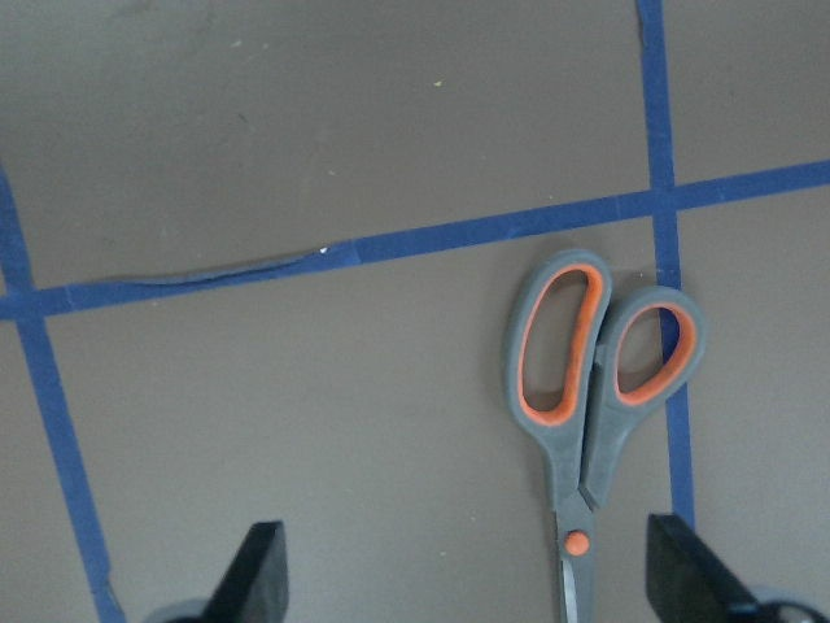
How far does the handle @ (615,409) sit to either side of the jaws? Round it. 6 centimetres right
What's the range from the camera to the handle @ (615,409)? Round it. roughly 24 centimetres
